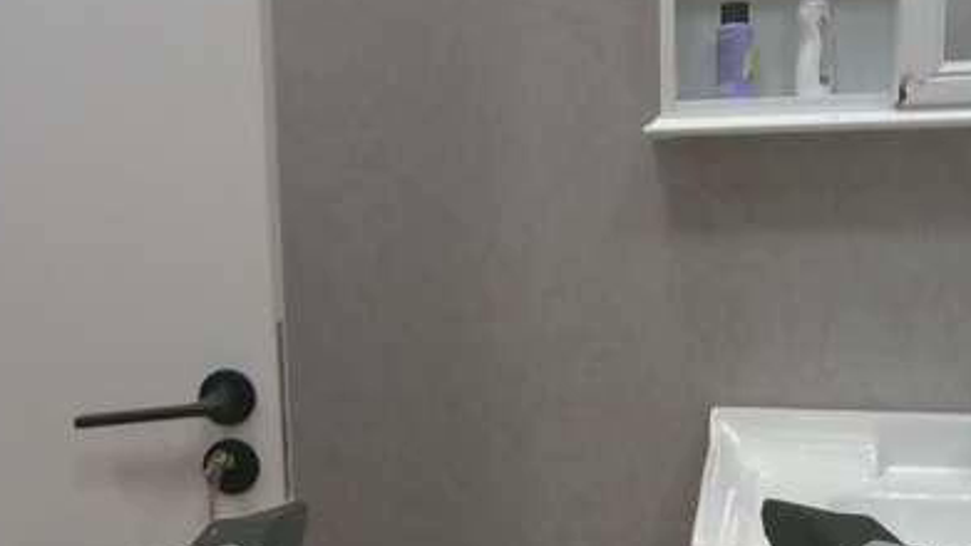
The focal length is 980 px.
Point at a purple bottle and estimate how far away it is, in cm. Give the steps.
Position in the image: (738, 73)
Opposite edges: (735, 1), (735, 95)
Span in the image = 95 - 1 = 94 px
True span ≈ 9.7 cm
Distance from the camera = focal length · true span / span in the image = 980 · 9.7 / 94 = 101.1 cm
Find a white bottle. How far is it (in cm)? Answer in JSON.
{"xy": [815, 21], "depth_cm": 100.4}
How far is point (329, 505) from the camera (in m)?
1.286
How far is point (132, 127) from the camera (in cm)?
71.5
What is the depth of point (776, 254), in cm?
116.5
